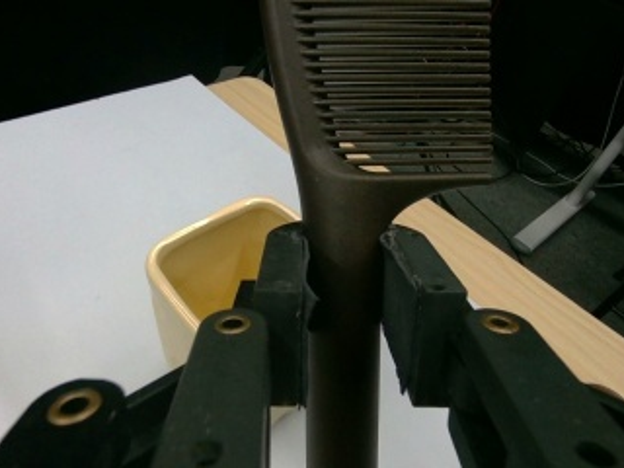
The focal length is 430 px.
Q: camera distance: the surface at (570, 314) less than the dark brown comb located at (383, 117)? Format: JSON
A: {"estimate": false}
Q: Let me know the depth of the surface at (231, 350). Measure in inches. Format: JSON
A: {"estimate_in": 2.4}
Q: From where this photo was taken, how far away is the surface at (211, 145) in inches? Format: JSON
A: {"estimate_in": 17.5}
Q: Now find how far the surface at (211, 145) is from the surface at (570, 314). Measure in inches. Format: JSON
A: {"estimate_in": 15.0}
